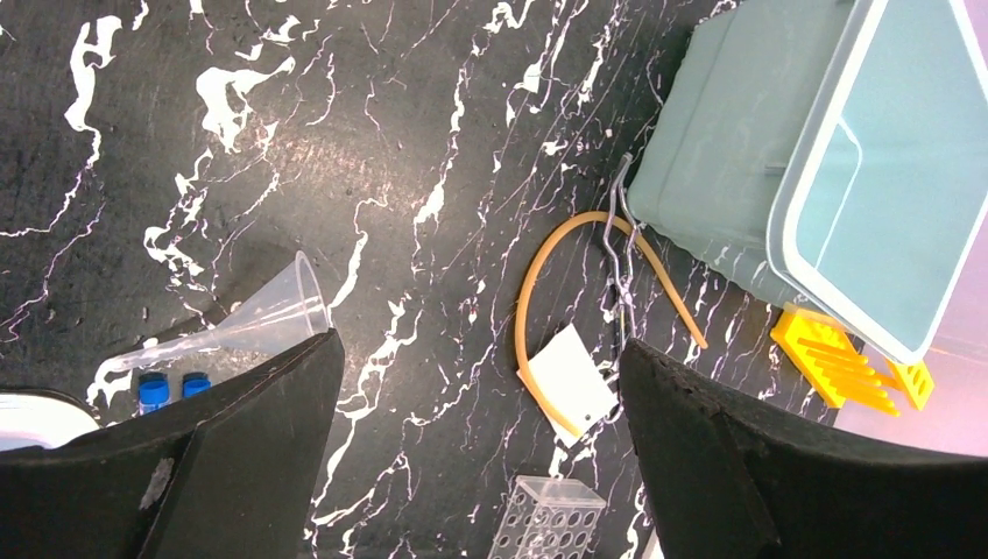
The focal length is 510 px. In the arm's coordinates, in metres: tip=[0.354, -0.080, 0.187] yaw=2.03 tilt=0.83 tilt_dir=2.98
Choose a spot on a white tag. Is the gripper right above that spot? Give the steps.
White tag: pixel (571, 383)
Where the gripper would land: (322, 256)
Error right in the image ≈ 0.188 m
Error up in the image ≈ -0.122 m
Image right, in the arm's axes = (cos(yaw), sin(yaw)) = (cos(2.03), sin(2.03)) = (-0.443, 0.896)
Image up, in the arm's axes = (-sin(yaw), cos(yaw)) = (-0.896, -0.443)
Move = error right * image right + error up * image up = 0.188 * (-0.443, 0.896) + (-0.122) * (-0.896, -0.443) = (0.026, 0.222) m
Goal = tip + move = (0.354, -0.080) + (0.026, 0.222) = (0.380, 0.142) m
Distance to move = sqrt(0.026^2 + 0.222^2) = 0.224 m
Lined up (within 0.02 m)? 0.224 >= 0.02, so no
